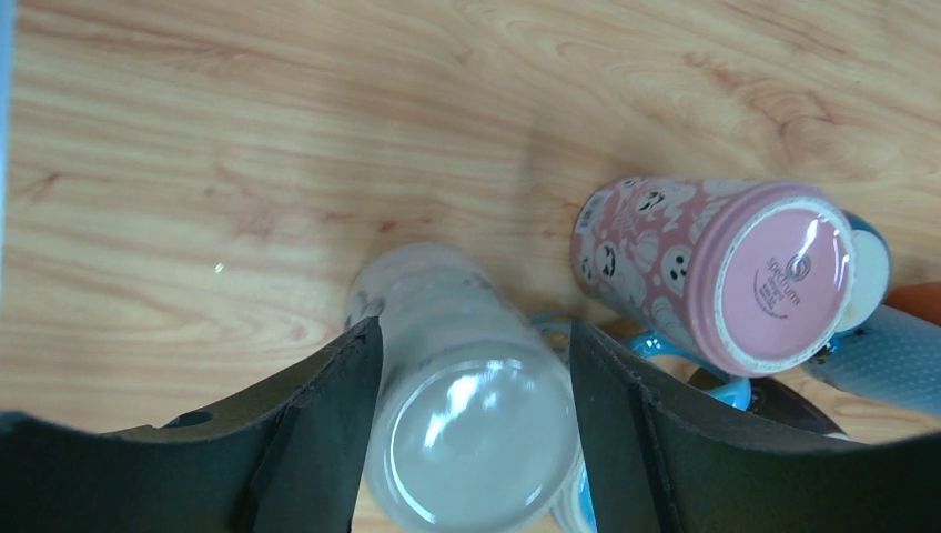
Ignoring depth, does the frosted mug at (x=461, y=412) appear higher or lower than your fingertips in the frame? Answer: In the frame, the frosted mug at (x=461, y=412) appears lower than the fingertips.
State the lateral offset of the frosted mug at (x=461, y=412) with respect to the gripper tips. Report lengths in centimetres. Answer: Close to 0.4 cm left.
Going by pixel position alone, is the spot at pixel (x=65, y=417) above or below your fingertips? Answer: The spot at pixel (x=65, y=417) appears below the fingertips in the frame.
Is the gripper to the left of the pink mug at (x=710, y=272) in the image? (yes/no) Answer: Yes
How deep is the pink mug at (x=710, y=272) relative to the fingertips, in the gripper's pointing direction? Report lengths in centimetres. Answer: Still 3.9 cm.
